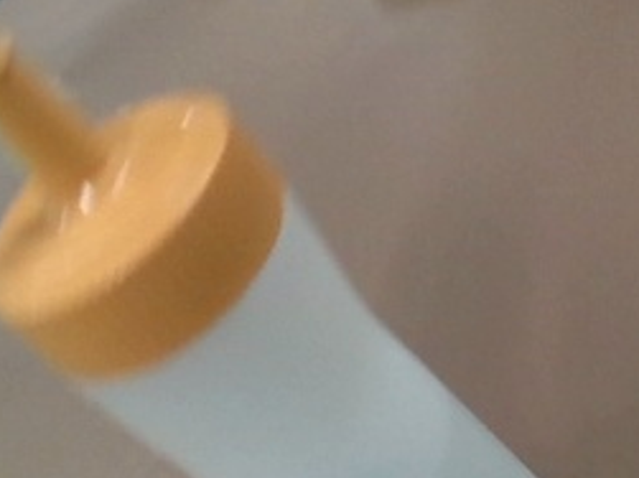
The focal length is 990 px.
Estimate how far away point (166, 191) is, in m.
0.158
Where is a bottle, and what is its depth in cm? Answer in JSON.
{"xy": [159, 265], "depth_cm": 15.3}
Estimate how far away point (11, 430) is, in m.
0.437
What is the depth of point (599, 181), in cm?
35.4
